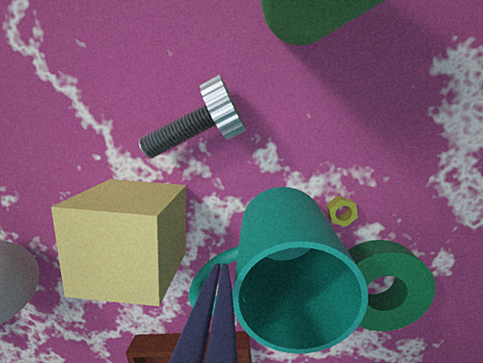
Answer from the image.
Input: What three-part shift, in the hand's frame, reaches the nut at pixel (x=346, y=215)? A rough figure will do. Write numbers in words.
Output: Right nine centimetres; up one centimetre; forward seven centimetres
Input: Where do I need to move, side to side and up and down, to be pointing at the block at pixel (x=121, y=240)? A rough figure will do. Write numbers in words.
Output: Left six centimetres; up one centimetre
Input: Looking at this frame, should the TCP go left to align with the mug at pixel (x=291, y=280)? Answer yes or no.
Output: No
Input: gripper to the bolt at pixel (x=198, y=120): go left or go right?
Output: Left
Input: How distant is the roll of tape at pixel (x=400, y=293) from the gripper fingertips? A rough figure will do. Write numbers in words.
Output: Sixteen centimetres
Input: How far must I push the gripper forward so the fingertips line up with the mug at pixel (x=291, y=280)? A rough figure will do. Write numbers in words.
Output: Five centimetres
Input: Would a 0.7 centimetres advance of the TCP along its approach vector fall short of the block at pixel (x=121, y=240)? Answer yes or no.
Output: Yes
